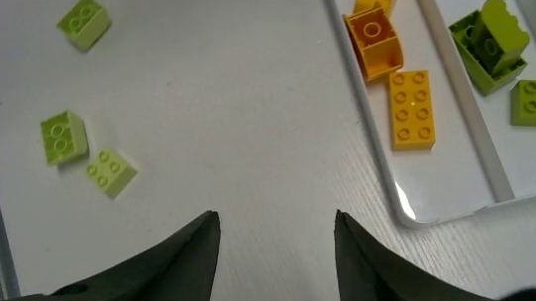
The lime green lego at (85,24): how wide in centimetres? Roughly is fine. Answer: I'd estimate 5cm.
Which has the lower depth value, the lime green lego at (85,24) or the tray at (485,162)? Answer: It's the tray.
